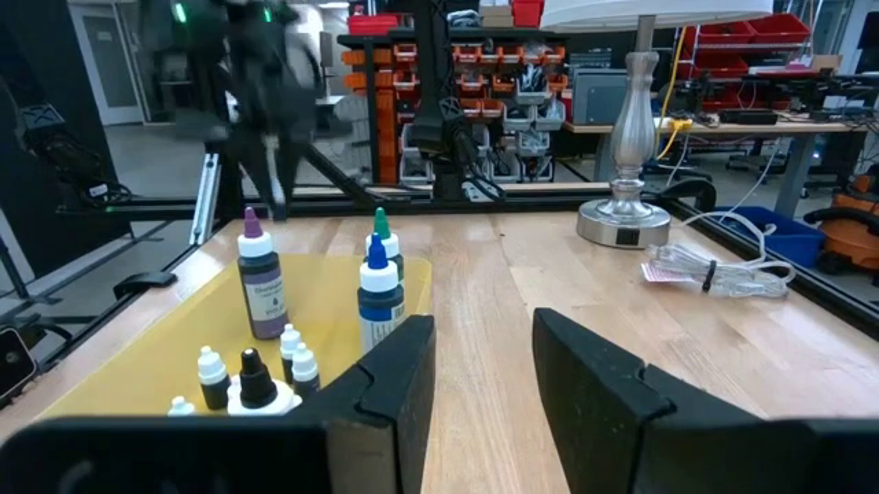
Q: Which of these two is further from the camera: the purple-tipped bottle near column 257, row 261, the blue-tipped bottle near column 379, row 294?
A: The purple-tipped bottle
Q: Give me the depth of the lamp.
A: ~58.9cm
Q: From end to end, how long is the purple-tipped bottle near column 257, row 261?
A: ~11.8cm
Q: how wide would u say the purple-tipped bottle near column 257, row 261 is
A: ~3.1cm
Q: What distance is there between the purple-tipped bottle near column 257, row 261 and the blue-tipped bottle near column 379, row 294?
A: ~15.1cm
